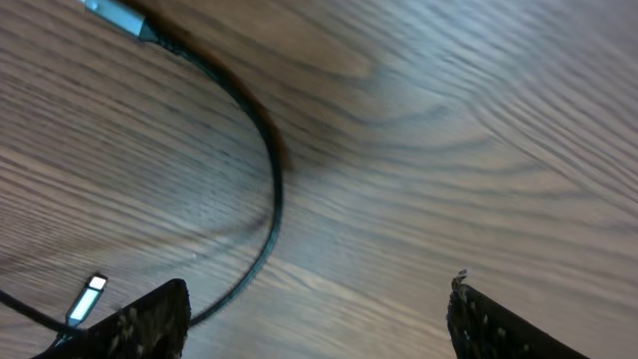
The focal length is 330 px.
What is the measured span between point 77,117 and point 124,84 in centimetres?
3.1

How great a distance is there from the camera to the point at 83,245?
0.645 ft

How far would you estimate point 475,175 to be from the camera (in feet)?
0.55

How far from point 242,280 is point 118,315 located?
0.466 feet

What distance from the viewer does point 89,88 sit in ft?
0.49

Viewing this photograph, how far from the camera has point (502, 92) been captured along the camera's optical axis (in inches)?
5.81

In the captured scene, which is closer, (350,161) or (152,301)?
(152,301)

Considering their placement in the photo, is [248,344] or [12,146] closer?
[12,146]

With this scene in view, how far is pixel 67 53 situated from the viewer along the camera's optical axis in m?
0.14

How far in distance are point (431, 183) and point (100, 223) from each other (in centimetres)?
18.5

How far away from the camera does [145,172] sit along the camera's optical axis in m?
0.17

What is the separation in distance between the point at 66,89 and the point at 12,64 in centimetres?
2.2

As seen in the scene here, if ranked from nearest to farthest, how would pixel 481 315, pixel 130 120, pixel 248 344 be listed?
pixel 481 315 < pixel 130 120 < pixel 248 344

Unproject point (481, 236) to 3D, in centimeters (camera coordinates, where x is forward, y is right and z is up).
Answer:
(18.8, 9.3, -3.2)

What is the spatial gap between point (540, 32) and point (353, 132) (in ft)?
0.29

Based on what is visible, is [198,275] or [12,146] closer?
[12,146]

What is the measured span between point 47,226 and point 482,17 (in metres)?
0.25

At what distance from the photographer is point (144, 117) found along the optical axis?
15.7cm

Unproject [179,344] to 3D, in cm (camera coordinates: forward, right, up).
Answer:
(9.0, -3.8, -4.5)

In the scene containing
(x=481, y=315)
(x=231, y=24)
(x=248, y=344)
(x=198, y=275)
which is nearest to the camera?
(x=481, y=315)

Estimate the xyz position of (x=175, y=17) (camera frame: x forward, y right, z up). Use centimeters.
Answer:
(13.5, -5.8, 6.6)

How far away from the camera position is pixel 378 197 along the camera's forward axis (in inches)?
6.93

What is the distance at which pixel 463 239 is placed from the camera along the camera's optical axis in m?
0.19
